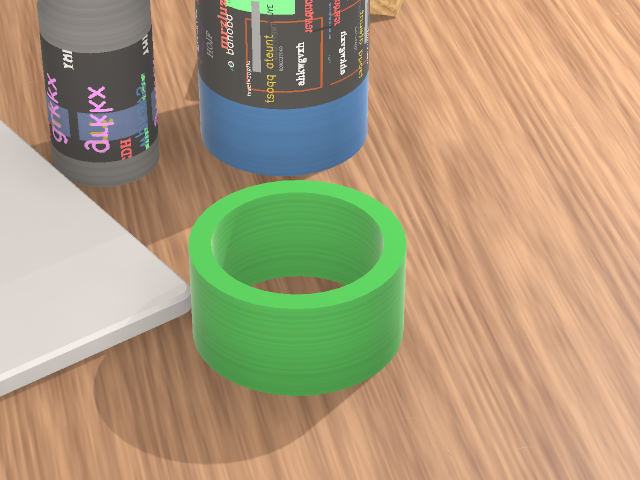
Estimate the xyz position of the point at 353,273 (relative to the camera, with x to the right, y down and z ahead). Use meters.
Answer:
(0.016, 0.016, 0.858)

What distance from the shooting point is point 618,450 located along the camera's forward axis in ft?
2.539

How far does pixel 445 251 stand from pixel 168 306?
0.462ft

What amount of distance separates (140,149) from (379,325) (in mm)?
192

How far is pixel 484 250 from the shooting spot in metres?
0.888

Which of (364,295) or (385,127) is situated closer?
(364,295)

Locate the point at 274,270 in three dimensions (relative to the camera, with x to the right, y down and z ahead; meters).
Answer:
(-0.021, 0.014, 0.867)

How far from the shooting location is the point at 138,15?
0.887 meters

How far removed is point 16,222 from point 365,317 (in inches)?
7.69

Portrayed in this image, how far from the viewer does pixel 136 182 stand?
934 mm

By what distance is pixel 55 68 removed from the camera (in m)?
0.898

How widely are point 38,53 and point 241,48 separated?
0.183m

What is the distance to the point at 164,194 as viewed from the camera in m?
0.925

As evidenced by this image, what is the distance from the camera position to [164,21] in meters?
1.067

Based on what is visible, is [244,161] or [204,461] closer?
[204,461]

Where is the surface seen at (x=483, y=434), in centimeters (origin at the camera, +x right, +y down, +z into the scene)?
(6.9, 8.2, 78.2)

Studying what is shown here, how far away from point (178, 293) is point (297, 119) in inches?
5.00

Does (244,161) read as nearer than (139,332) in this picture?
No

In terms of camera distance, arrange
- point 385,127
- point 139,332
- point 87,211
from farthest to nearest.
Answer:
point 385,127 > point 87,211 > point 139,332

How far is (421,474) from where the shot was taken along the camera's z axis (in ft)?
2.500

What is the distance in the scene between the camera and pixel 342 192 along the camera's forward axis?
843mm

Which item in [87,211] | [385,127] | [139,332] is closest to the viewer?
[139,332]

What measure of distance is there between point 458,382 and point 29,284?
0.202 meters
